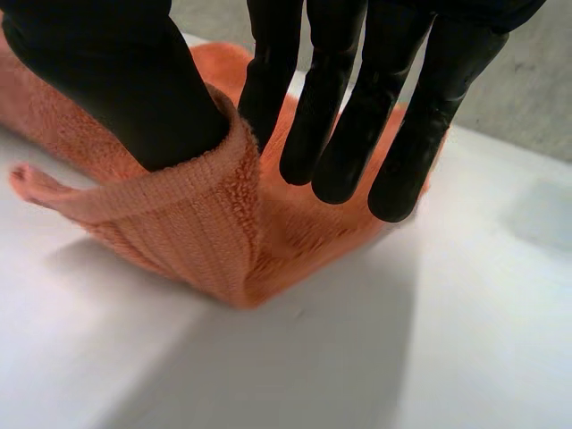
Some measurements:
<question>Range to the spot at column 222, row 298? Report lengths in cm. Roughly is fine. Digits only.</question>
<answer>13</answer>
<question>Range to the spot at column 334, row 300? Report lengths in cm. Roughly is fine. Digits only.</question>
<answer>15</answer>
<question>Range to the spot at column 30, row 146? Report lengths in cm. Roughly is fine. Digits only.</question>
<answer>18</answer>
<question>Range to the spot at column 123, row 328? Report lengths in cm. Roughly is fine. Digits only.</question>
<answer>11</answer>
<question>Range to the spot at column 71, row 281? Report lengths in cm. Roughly is fine. Digits only.</question>
<answer>12</answer>
<question>Range to the spot at column 224, row 412? Report lengths in cm. Roughly is fine. Digits only.</question>
<answer>10</answer>
<question>Range to the spot at column 492, row 377? Report lengths in cm. Roughly is fine. Digits only.</question>
<answer>13</answer>
